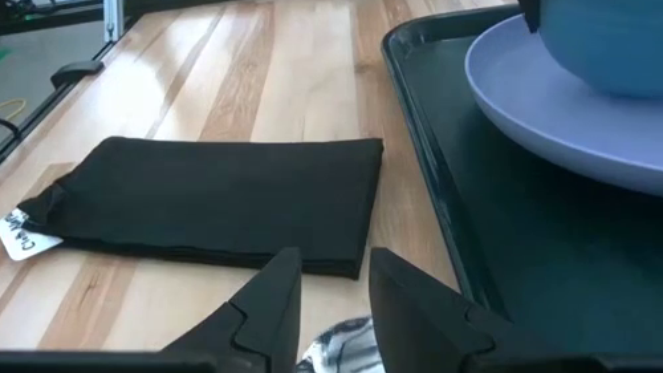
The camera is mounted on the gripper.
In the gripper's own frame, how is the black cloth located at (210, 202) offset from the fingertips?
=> Left 6.6 cm / down 5.4 cm / forward 17.1 cm.
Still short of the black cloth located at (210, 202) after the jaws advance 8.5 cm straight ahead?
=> Yes.
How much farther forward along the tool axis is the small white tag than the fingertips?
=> 14.9 cm.
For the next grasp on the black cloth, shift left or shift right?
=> Left.
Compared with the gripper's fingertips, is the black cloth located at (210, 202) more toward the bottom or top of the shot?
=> Top.
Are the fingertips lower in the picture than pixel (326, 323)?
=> No.
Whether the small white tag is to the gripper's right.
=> No.
